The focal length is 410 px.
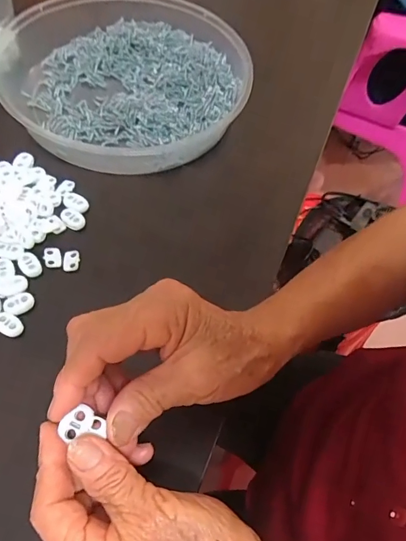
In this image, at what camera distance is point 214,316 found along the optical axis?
0.678 ft

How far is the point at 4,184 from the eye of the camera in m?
0.38

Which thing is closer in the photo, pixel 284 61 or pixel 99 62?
pixel 99 62

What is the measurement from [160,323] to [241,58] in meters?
0.35

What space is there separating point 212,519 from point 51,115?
39.8 centimetres

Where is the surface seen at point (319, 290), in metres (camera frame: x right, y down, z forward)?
(0.075, 0.017, 0.271)

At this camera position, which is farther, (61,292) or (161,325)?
(61,292)

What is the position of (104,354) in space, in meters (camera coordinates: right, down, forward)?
(-0.046, 0.041, 0.188)

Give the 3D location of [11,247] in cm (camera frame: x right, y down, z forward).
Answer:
(-15.2, -1.2, 34.0)

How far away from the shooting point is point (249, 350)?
0.690 ft

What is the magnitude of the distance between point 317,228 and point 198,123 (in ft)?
1.35

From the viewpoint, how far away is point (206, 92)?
0.46 meters

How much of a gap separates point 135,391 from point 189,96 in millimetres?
342

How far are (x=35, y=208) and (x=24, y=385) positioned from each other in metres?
0.15

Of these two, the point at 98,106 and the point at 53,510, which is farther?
the point at 98,106

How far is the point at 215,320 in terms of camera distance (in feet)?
0.67

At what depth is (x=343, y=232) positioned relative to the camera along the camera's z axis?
77.4 centimetres

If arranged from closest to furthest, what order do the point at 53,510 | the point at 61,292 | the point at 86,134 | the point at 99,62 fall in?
the point at 53,510 → the point at 61,292 → the point at 86,134 → the point at 99,62

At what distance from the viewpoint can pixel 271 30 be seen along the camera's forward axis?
0.73m

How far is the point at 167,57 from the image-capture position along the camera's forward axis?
49.0cm

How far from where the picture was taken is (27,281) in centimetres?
32.2

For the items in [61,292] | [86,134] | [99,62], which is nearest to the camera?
[61,292]

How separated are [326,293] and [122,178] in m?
0.22
